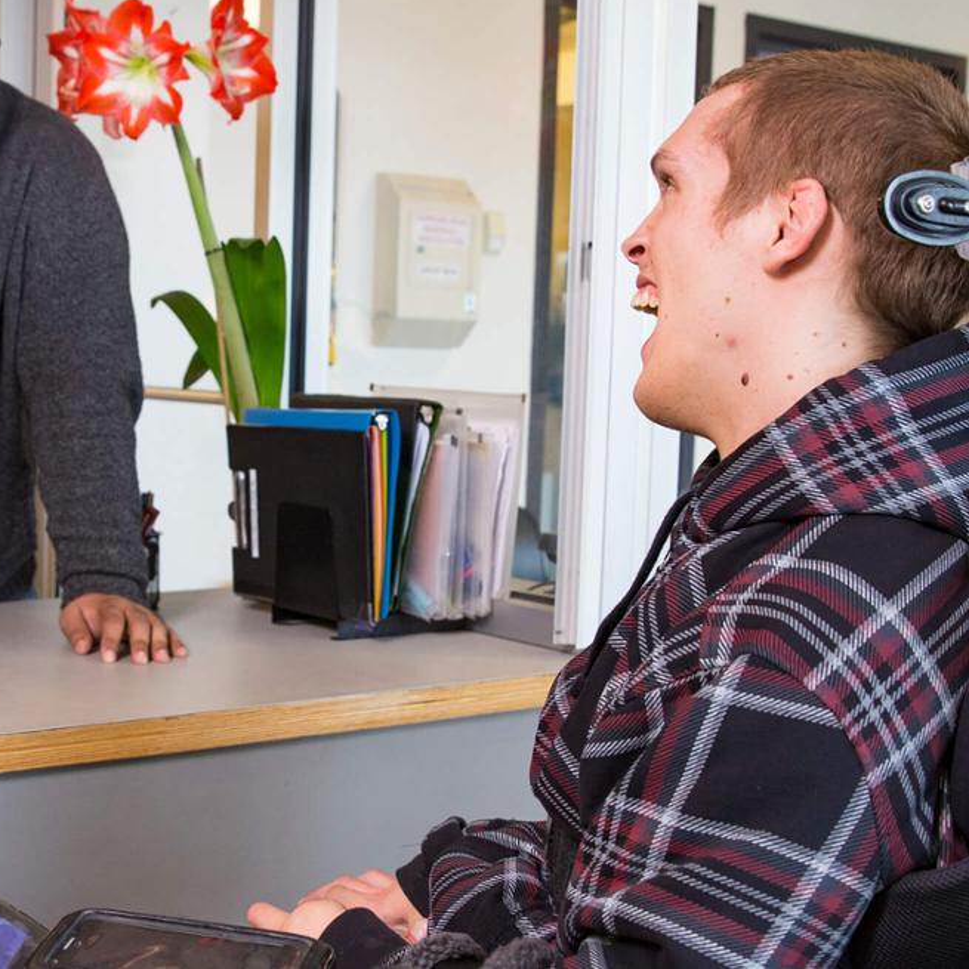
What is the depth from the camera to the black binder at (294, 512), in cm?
207.4
